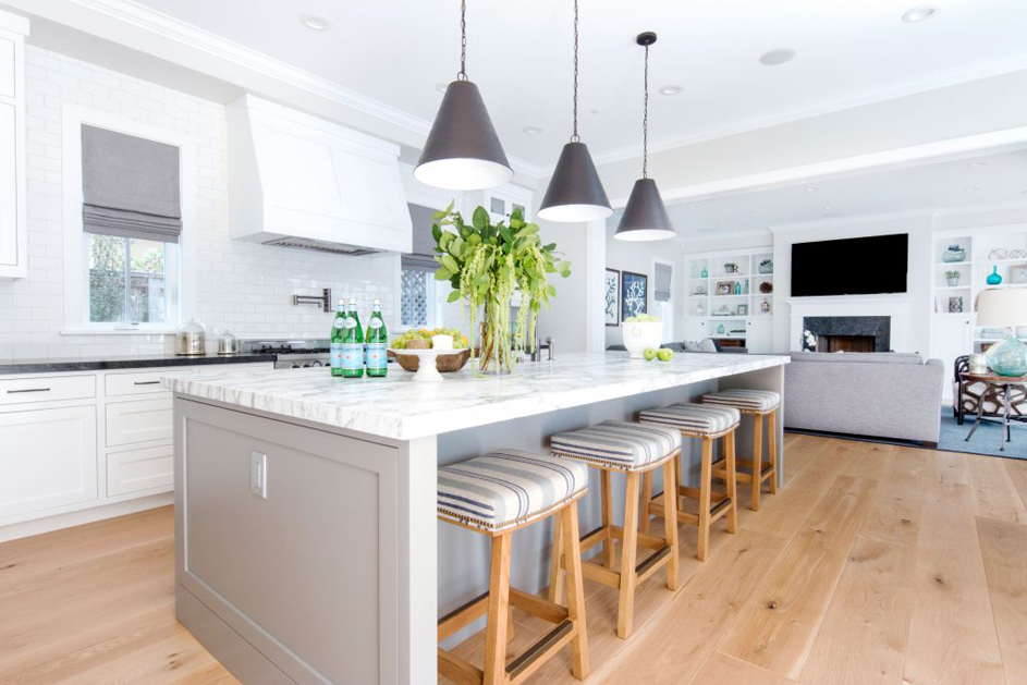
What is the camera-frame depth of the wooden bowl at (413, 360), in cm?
181.1
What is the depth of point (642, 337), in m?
2.814
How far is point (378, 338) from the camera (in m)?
1.684
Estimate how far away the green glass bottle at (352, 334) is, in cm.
167.7
